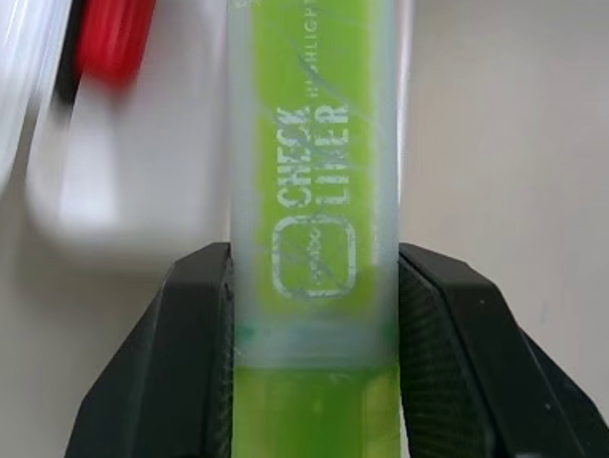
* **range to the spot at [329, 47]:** 8.6 centimeters
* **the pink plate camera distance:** No pink plate in view
